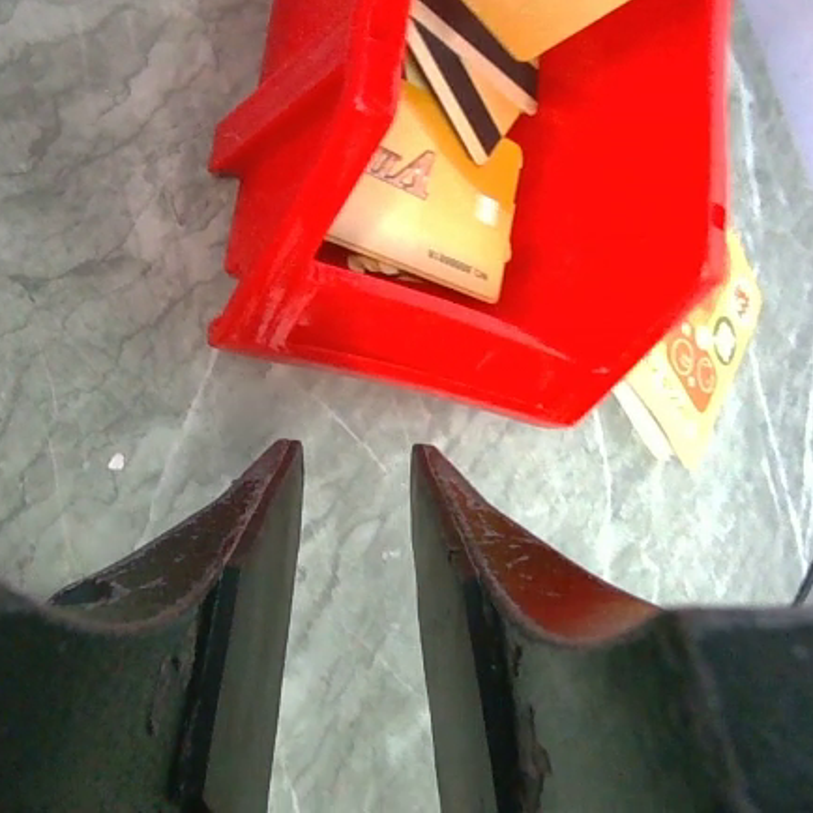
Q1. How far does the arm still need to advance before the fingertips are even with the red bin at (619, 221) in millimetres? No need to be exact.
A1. 92 mm.

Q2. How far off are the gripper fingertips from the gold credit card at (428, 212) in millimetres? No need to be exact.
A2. 101 mm.

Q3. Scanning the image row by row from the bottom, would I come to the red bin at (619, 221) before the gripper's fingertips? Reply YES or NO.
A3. NO.

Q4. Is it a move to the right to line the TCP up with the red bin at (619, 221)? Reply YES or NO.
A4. YES.

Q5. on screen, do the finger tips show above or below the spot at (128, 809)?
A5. Above.

